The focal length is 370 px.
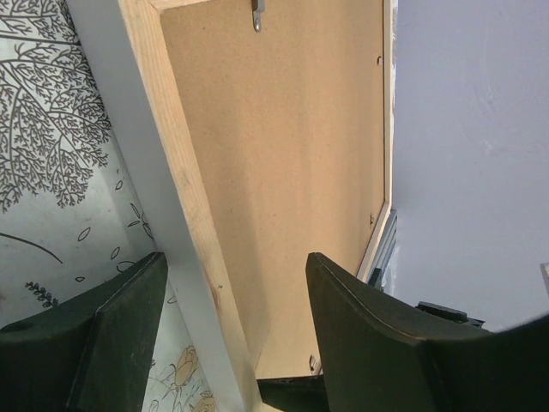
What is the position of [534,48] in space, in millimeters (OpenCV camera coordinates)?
(401, -243, 606)

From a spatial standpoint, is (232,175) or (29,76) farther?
(232,175)

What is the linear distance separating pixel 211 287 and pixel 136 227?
0.04 metres

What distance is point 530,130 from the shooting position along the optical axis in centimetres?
64.8

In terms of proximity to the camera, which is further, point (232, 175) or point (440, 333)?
point (232, 175)

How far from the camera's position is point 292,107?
255mm

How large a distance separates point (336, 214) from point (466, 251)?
52.1cm

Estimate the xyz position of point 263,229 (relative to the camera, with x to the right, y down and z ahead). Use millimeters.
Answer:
(-7, 15, 228)

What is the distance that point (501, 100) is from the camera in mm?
647

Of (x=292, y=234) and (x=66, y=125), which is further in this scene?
(x=292, y=234)

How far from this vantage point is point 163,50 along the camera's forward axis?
11.2 cm

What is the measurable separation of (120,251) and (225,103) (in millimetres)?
89

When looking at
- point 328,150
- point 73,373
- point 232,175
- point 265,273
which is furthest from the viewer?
point 328,150

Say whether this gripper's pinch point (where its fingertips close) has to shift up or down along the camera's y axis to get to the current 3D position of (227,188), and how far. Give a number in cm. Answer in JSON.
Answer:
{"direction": "up", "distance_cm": 2.9}

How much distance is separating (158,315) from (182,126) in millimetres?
69

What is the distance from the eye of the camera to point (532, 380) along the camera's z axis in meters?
0.04

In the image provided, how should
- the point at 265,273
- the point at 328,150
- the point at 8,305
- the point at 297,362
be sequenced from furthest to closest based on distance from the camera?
the point at 328,150 > the point at 297,362 > the point at 265,273 > the point at 8,305

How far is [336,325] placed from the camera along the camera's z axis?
0.353ft

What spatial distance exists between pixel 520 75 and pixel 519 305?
0.44m

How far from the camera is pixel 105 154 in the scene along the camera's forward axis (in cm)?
12.0

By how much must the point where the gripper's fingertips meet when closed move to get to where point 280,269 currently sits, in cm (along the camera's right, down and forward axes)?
(1.9, 2.3, 10.8)

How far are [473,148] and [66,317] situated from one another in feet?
2.44

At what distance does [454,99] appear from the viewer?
2.208 ft

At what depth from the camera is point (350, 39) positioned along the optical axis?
36.5 cm

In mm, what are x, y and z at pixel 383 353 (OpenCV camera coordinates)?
(21, 29, 75)

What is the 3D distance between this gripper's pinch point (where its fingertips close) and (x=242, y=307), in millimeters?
71

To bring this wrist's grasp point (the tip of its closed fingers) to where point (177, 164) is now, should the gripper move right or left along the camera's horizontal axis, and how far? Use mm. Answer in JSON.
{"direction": "left", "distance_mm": 18}
